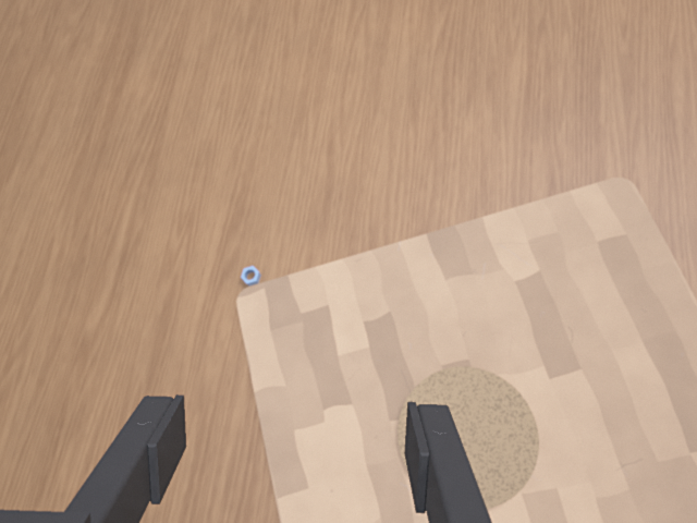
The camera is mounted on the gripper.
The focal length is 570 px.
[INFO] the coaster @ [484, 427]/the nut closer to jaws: coaster
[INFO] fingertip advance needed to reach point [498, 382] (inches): 8.5
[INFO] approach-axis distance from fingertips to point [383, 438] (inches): 8.2
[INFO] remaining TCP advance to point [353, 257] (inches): 11.2
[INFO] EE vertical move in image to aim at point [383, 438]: down
